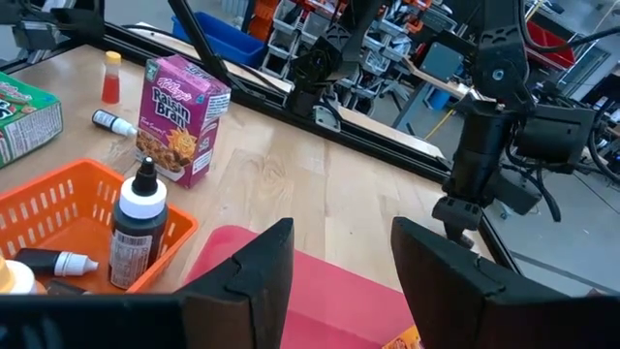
the pink-purple Raisin Bran carton near column 186, row 97 real width: 8 cm.
length of the pink-purple Raisin Bran carton near column 186, row 97: 12 cm.
the dark bottle near column 140, row 208 range from camera: 20 cm.
depth reading for the pink-purple Raisin Bran carton near column 186, row 97: 29 cm.
